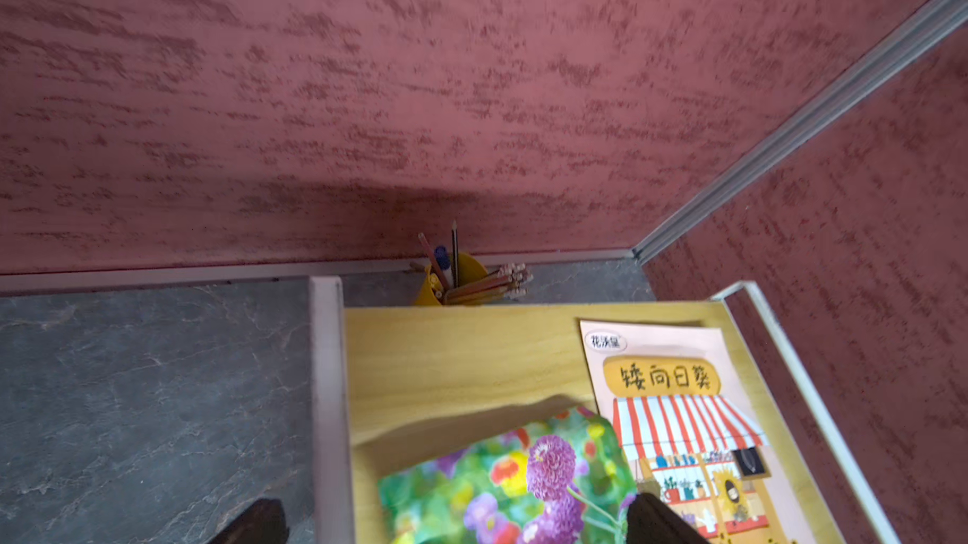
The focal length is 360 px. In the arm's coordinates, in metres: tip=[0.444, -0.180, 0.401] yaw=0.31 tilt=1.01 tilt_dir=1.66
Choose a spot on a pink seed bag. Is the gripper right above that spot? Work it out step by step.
Pink seed bag: pixel (682, 430)
Going straight down, the gripper lands at: (414, 516)
Offset right in the image ~ 0.151 m
Offset up in the image ~ 0.039 m
Image right, in the arm's axes = (cos(yaw), sin(yaw)) = (cos(0.31), sin(0.31)) = (0.952, 0.305)
Image up, in the arm's axes = (-sin(yaw), cos(yaw)) = (-0.305, 0.952)
Move = offset right * image right + offset up * image up = 0.151 * (0.952, 0.305) + 0.039 * (-0.305, 0.952) = (0.132, 0.083) m
New position = tip + move = (0.444, -0.180) + (0.132, 0.083) = (0.576, -0.097) m
Distance to move = sqrt(0.132**2 + 0.083**2) = 0.156 m
Lined up (within 0.02 m)? 0.156 >= 0.02, so no
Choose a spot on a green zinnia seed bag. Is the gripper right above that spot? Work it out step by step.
Green zinnia seed bag: pixel (506, 524)
Going straight down, the gripper lands at: (414, 516)
Offset right in the image ~ 0.038 m
Offset up in the image ~ -0.003 m
Image right, in the arm's axes = (cos(yaw), sin(yaw)) = (cos(0.31), sin(0.31)) = (0.952, 0.305)
Image up, in the arm's axes = (-sin(yaw), cos(yaw)) = (-0.305, 0.952)
Move = offset right * image right + offset up * image up = 0.038 * (0.952, 0.305) + (-0.003) * (-0.305, 0.952) = (0.037, 0.009) m
New position = tip + move = (0.444, -0.180) + (0.037, 0.009) = (0.481, -0.171) m
Distance to move = sqrt(0.037**2 + 0.009**2) = 0.038 m
Lined up (within 0.02 m)? 0.038 >= 0.02, so no
